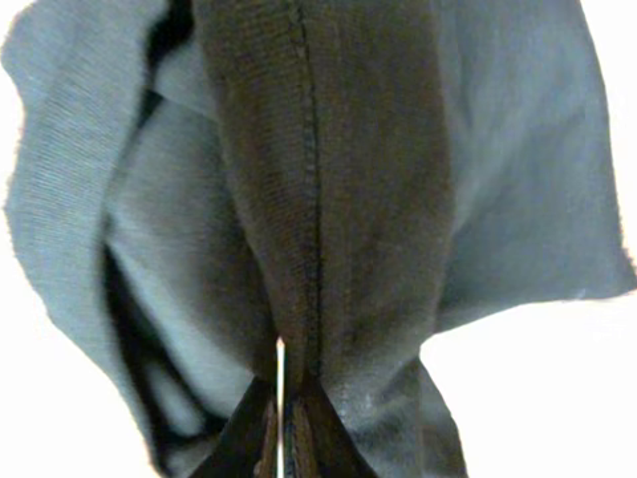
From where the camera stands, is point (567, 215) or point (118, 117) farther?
point (567, 215)

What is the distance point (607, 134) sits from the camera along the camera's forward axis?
0.169 m

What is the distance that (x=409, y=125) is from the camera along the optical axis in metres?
0.155

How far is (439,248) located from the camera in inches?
6.56

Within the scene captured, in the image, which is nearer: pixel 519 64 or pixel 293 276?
pixel 293 276

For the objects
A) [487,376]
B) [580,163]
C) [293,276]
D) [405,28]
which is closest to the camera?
[293,276]

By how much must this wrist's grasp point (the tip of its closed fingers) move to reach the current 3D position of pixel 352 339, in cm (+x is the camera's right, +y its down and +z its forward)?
(1.9, 0.0, 5.7)

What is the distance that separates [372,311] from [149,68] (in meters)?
0.116

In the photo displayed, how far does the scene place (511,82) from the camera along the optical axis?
0.164 m

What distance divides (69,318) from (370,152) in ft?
0.448

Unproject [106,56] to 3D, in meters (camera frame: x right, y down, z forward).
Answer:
(-0.074, -0.063, 0.143)

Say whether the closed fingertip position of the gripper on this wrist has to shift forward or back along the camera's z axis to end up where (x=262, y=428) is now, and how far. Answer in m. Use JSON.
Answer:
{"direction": "back", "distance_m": 0.028}

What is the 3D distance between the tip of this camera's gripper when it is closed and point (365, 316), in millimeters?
64

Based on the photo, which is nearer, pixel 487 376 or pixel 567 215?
pixel 567 215

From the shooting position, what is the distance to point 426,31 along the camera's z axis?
0.151 metres

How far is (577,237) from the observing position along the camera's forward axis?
18.5cm

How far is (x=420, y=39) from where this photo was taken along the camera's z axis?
5.91 inches

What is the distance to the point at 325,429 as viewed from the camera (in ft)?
0.216

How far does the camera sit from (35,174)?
6.01 inches

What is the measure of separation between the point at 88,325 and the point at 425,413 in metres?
0.148

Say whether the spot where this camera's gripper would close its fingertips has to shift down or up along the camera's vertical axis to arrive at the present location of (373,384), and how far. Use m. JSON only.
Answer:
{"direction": "down", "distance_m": 0.020}

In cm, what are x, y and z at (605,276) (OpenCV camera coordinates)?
(12.0, 1.6, 19.0)

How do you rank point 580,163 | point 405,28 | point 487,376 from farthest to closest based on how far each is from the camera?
point 487,376 → point 580,163 → point 405,28

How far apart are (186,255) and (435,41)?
4.58 inches

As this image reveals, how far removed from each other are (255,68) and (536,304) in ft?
0.528

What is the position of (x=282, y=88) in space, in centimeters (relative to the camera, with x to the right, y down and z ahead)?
(-1.0, -4.2, 11.8)
